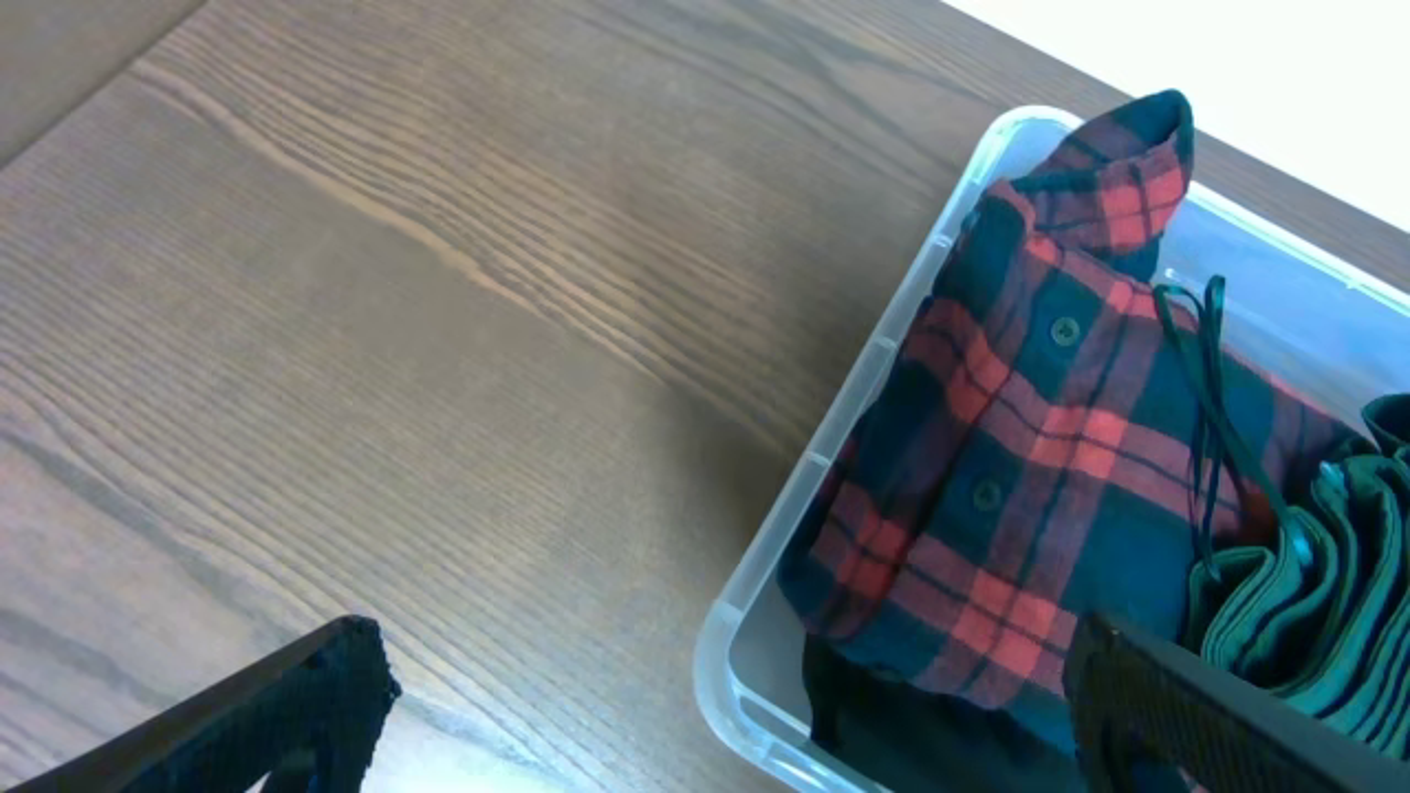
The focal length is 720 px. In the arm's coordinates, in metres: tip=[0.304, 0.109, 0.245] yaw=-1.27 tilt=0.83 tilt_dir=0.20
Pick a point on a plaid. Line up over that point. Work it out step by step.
Plaid: pixel (1005, 509)
Where the gripper would land: (644, 668)
Gap right in the picture ≈ 0.118 m
Gap up in the picture ≈ 0.051 m
Picture right, in the arm's axes = (cos(yaw), sin(yaw)) = (cos(-1.27), sin(-1.27)) = (0.296, -0.955)
Picture up, in the arm's axes = (-sin(yaw), cos(yaw)) = (0.955, 0.296)
Move = gap right · picture right + gap up · picture up = 0.118 · (0.296, -0.955) + 0.051 · (0.955, 0.296) = (0.084, -0.098) m
New position = tip + move = (0.304, 0.109) + (0.084, -0.098) = (0.388, 0.011) m
Distance to move = √(0.084² + (-0.098)²) = 0.129 m
Lined up before moving (within 0.02 m)? 0.129 ≥ 0.02, so no
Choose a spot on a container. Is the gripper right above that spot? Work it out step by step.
Container: pixel (1314, 318)
Where the gripper would land: (644, 668)
Gap right in the picture ≈ 0.269 m
Gap up in the picture ≈ 0.137 m
Picture right, in the arm's axes = (cos(yaw), sin(yaw)) = (cos(-1.27), sin(-1.27)) = (0.296, -0.955)
Picture up, in the arm's axes = (-sin(yaw), cos(yaw)) = (0.955, 0.296)
Move = gap right · picture right + gap up · picture up = 0.269 · (0.296, -0.955) + 0.137 · (0.955, 0.296) = (0.210, -0.216) m
New position = tip + move = (0.304, 0.109) + (0.210, -0.216) = (0.514, -0.107) m
Distance to move = √(0.210² + (-0.216)²) = 0.301 m
Lined up (within 0.02 m)? 0.301 ≥ 0.02, so no
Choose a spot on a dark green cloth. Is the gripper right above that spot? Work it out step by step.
Dark green cloth: pixel (1300, 620)
Where the gripper would land: (644, 668)
Gap right in the picture ≈ 0.211 m
Gap up in the picture ≈ 0.015 m
Picture right, in the arm's axes = (cos(yaw), sin(yaw)) = (cos(-1.27), sin(-1.27)) = (0.296, -0.955)
Picture up, in the arm's axes = (-sin(yaw), cos(yaw)) = (0.955, 0.296)
Move = gap right · picture right + gap up · picture up = 0.211 · (0.296, -0.955) + 0.015 · (0.955, 0.296) = (0.077, -0.197) m
New position = tip + move = (0.304, 0.109) + (0.077, -0.197) = (0.381, -0.088) m
Distance to move = √(0.077² + (-0.197)²) = 0.212 m
Lined up (within 0.02 m)? 0.212 ≥ 0.02, so no
